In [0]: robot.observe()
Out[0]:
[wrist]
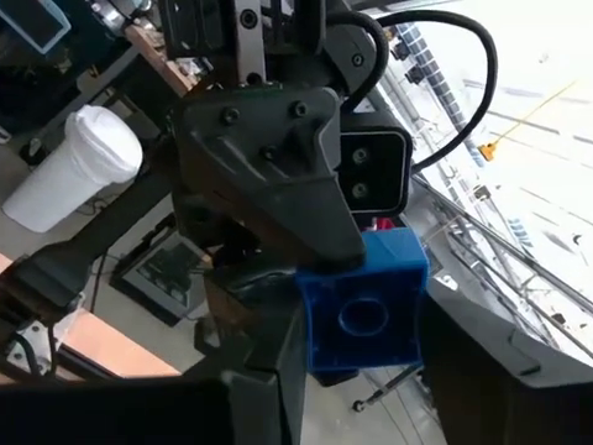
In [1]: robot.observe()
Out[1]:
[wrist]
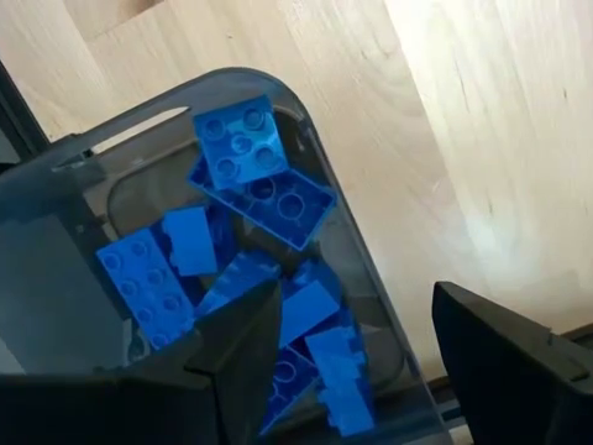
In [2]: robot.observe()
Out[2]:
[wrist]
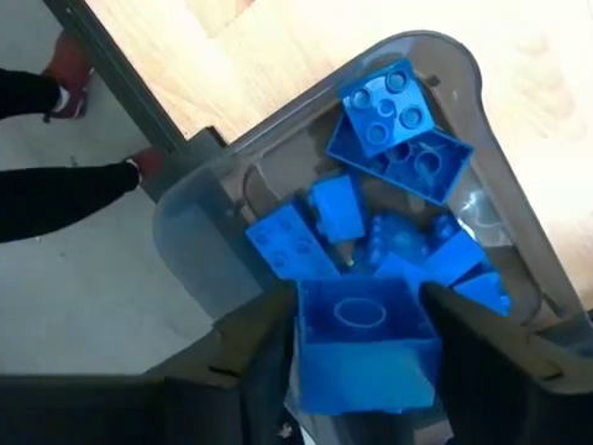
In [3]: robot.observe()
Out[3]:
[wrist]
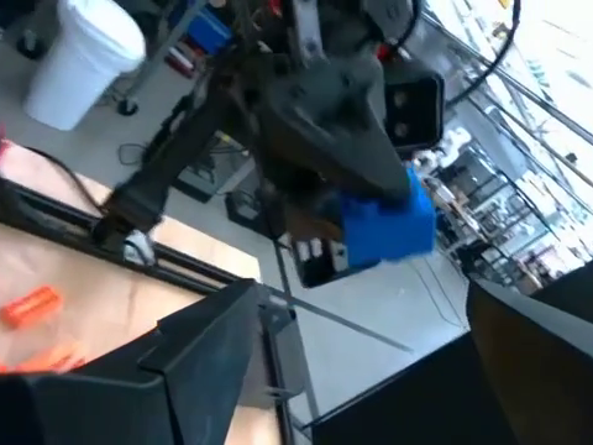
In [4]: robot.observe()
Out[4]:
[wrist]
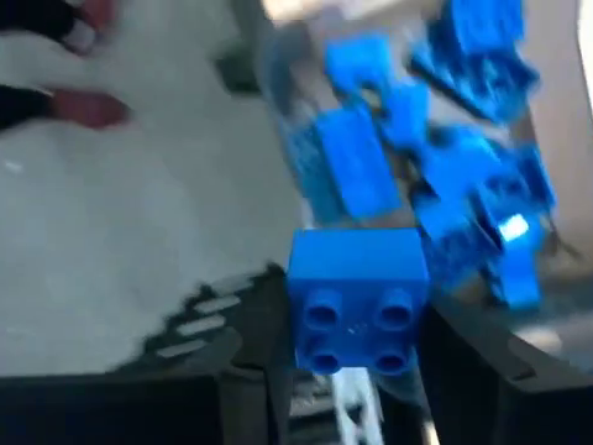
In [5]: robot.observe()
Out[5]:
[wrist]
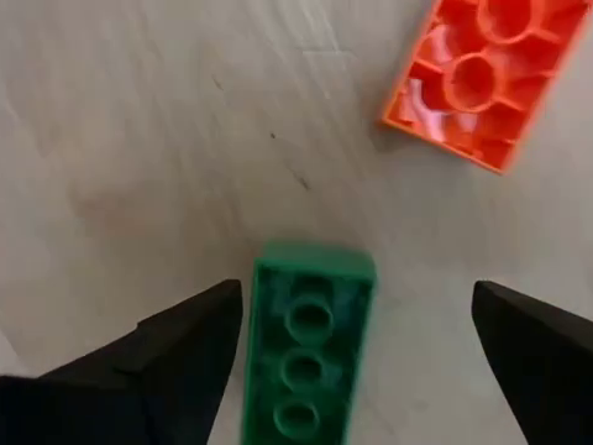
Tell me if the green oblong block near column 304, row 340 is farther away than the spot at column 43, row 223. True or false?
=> false
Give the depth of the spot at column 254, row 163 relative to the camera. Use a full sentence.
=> Relative to the camera, the spot at column 254, row 163 sits at a depth of 11.6 cm.
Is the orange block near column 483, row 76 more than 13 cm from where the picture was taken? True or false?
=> false
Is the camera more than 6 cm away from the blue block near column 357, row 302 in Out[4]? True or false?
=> true
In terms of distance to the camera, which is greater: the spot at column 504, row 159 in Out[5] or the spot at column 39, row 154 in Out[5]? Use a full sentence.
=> Between the spot at column 504, row 159 in Out[5] and the spot at column 39, row 154 in Out[5], the object deeper in the scene is the spot at column 39, row 154 in Out[5].
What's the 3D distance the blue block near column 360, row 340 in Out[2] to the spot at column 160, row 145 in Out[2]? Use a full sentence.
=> Measured point to point, the blue block near column 360, row 340 in Out[2] and the spot at column 160, row 145 in Out[2] are 18.6 cm apart.
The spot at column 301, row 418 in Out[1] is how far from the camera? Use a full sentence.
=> Measured from the camera, the spot at column 301, row 418 in Out[1] is 23.8 cm away.
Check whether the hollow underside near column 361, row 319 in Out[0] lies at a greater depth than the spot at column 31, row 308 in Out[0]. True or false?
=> false
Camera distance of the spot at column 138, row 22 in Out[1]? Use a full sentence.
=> Seen from the camera, the spot at column 138, row 22 in Out[1] lies at a depth of 19.7 cm.
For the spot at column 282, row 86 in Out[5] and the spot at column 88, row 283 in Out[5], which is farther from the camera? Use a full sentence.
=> Between the spot at column 282, row 86 in Out[5] and the spot at column 88, row 283 in Out[5], the object deeper in the scene is the spot at column 88, row 283 in Out[5].
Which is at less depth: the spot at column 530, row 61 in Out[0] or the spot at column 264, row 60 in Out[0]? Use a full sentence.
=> Between the spot at column 530, row 61 in Out[0] and the spot at column 264, row 60 in Out[0], the one that comes first in depth is the spot at column 264, row 60 in Out[0].
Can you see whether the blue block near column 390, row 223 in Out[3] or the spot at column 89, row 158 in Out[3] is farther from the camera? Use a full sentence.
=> Between the blue block near column 390, row 223 in Out[3] and the spot at column 89, row 158 in Out[3], the greater distance from the camera belongs to the spot at column 89, row 158 in Out[3].
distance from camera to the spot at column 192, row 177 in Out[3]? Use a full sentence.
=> The spot at column 192, row 177 in Out[3] lies at roughly 255.3 cm from the camera.
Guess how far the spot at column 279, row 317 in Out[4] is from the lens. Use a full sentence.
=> The distance from the camera to the spot at column 279, row 317 in Out[4] is 7.9 cm.
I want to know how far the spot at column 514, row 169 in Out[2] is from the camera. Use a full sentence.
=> The camera depth at the spot at column 514, row 169 in Out[2] is 20.2 cm.
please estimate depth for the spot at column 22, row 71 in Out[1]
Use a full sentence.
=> The z-distance from the camera to the spot at column 22, row 71 in Out[1] is 20.9 cm.
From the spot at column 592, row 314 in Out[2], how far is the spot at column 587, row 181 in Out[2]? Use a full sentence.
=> The 3D distance between the spot at column 592, row 314 in Out[2] and the spot at column 587, row 181 in Out[2] comes to 8.0 cm.
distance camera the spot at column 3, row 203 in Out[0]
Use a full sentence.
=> The estimated depth of the spot at column 3, row 203 in Out[0] from the camera is 200.3 cm.
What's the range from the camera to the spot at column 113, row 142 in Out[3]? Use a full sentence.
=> Along the camera's viewing axis, the spot at column 113, row 142 in Out[3] is 236.9 cm out.
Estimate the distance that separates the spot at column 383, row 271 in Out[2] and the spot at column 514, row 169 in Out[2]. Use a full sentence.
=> The vector from the spot at column 383, row 271 in Out[2] to the spot at column 514, row 169 in Out[2] has a length of 10.0 cm.
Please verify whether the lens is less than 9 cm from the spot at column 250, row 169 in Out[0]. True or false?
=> false
